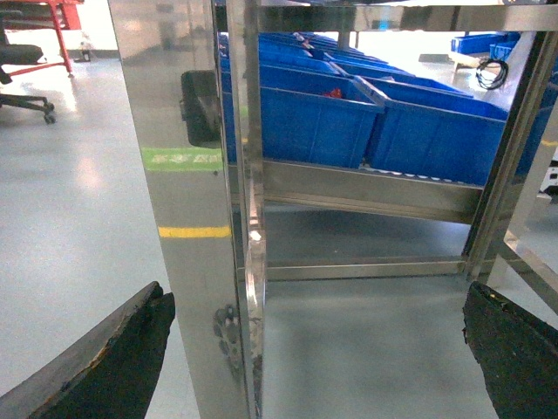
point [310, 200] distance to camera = 856mm.
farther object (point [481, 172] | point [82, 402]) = Point [481, 172].
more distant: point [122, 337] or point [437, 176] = Point [437, 176].
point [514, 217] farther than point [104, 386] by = 695mm.
